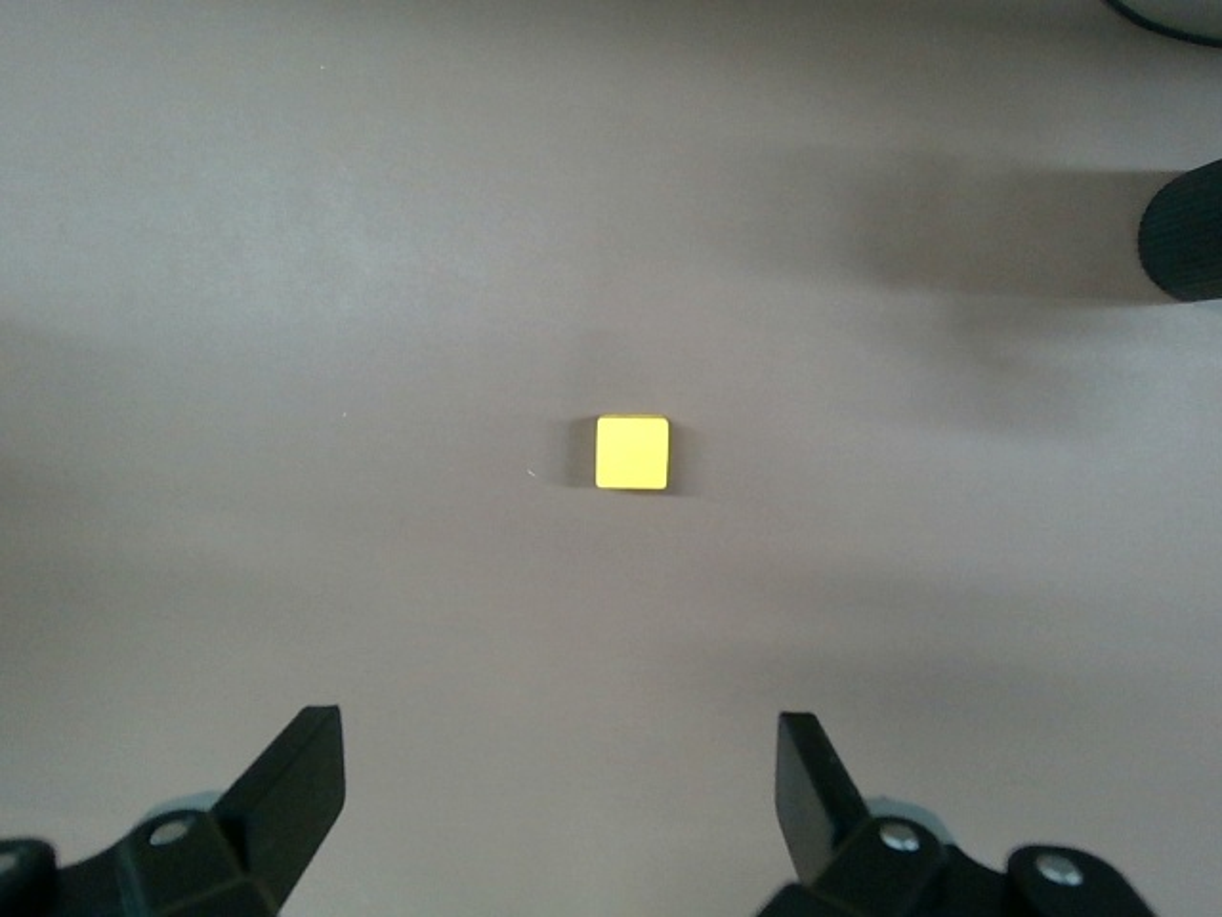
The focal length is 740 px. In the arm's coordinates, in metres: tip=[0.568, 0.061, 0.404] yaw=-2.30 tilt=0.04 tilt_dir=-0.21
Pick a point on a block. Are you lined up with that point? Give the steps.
Block: pixel (634, 440)
Where the gripper would land: (608, 497)
Offset right in the image ≈ 0.020 m
Offset up in the image ≈ 0.046 m
Image right, in the arm's axes = (cos(yaw), sin(yaw)) = (cos(-2.30), sin(-2.30)) = (-0.666, -0.746)
Image up, in the arm's axes = (-sin(yaw), cos(yaw)) = (0.746, -0.666)
Move = offset right · image right + offset up · image up = 0.020 · (-0.666, -0.746) + 0.046 · (0.746, -0.666) = (0.021, -0.046) m
Goal = tip + move = (0.568, 0.061) + (0.021, -0.046) = (0.589, 0.015) m
Length of the move = √(0.021² + (-0.046)²) = 0.051 m
Lined up (within 0.02 m)? 0.051 ≥ 0.02, so no
